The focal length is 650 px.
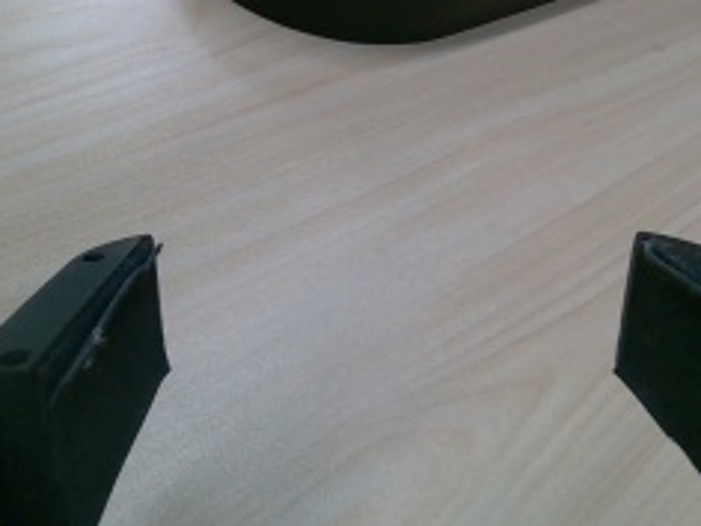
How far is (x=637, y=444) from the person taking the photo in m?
0.18

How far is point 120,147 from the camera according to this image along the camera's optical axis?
0.19 meters

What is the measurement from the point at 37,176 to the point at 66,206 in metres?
0.01

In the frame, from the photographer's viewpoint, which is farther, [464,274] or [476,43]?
[476,43]

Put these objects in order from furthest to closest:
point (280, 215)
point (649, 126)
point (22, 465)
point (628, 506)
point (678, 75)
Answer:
1. point (678, 75)
2. point (649, 126)
3. point (280, 215)
4. point (628, 506)
5. point (22, 465)

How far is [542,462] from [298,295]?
7.6 cm

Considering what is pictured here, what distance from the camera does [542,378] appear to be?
7.11 inches

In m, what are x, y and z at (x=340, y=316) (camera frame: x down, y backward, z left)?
(0.014, -0.176, 0.003)

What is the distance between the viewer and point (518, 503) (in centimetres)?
16.1

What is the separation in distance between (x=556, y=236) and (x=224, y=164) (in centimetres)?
10.8

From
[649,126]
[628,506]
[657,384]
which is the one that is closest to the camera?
[657,384]

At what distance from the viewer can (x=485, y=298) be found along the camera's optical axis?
19.0 centimetres

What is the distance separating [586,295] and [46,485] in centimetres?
16.9

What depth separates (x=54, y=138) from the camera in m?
0.18

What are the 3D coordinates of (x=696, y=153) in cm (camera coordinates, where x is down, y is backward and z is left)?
(-4.2, -24.9, -13.3)

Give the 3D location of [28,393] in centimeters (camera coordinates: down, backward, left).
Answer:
(1.3, -6.3, 3.2)

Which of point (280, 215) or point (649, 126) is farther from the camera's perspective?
point (649, 126)

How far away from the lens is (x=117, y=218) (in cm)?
17.7

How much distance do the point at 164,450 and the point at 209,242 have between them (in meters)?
0.06

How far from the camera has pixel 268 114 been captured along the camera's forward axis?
0.21 meters

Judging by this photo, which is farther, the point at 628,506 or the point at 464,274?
the point at 464,274

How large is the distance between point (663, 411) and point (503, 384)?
0.09m

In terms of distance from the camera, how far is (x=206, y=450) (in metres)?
0.15
